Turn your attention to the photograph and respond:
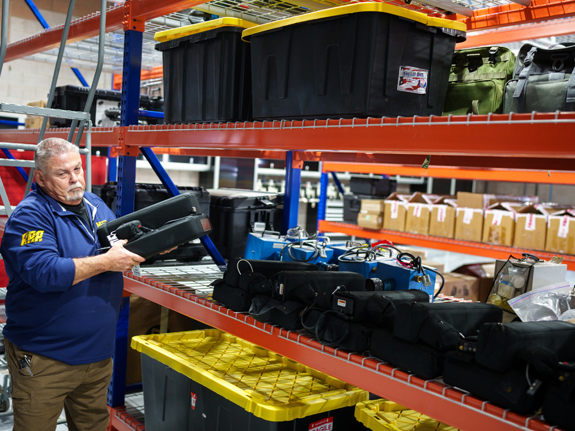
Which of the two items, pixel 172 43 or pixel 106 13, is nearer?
pixel 172 43

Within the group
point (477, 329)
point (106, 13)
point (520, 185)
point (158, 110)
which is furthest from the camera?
point (520, 185)

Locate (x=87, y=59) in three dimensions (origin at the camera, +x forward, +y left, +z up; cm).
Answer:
(573, 221, 173)

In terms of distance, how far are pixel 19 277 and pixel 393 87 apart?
1708mm

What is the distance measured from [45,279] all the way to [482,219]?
3943 millimetres

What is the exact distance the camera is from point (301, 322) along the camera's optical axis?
189cm

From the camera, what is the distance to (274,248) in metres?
2.80

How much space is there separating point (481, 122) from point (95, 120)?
148 inches

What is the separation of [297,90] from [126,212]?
1463 millimetres

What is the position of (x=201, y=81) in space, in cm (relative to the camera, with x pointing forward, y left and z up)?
(251, 42, 65)

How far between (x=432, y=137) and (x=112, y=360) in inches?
73.9

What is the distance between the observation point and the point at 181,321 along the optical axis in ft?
11.5

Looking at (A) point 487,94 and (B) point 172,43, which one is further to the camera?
(B) point 172,43

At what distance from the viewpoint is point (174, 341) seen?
2.91 meters

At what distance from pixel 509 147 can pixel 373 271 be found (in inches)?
44.0

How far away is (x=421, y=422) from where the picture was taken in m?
2.09

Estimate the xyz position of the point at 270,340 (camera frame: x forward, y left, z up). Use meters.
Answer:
(1.94, 0.07, -0.47)

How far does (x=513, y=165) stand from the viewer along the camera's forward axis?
8.45 feet

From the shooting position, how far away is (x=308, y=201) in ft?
31.9

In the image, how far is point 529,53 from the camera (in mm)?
1832

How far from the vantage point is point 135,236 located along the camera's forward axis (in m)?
2.21

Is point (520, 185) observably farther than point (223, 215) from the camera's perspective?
Yes

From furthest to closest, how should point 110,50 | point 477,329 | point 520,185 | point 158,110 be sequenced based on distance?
point 520,185 > point 110,50 > point 158,110 > point 477,329
